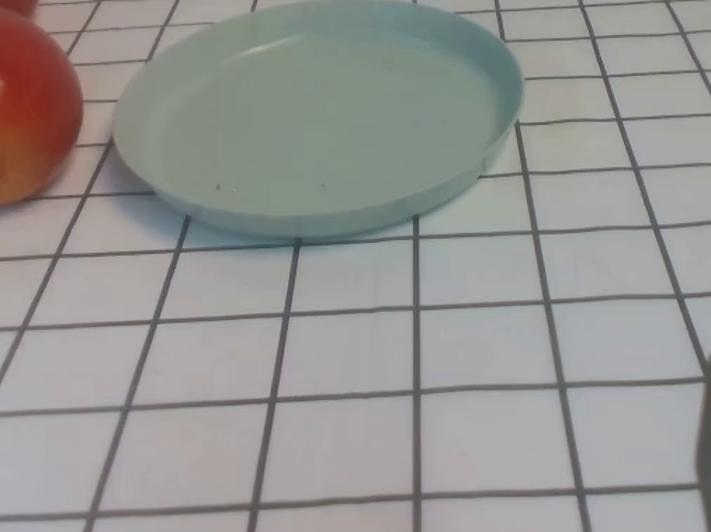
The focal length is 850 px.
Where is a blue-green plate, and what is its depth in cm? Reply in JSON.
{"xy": [316, 111], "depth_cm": 43.1}
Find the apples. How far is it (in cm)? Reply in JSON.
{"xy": [28, 97], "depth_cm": 35.2}
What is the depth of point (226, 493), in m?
0.272
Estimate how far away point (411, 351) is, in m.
0.314
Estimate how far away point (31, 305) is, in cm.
33.9
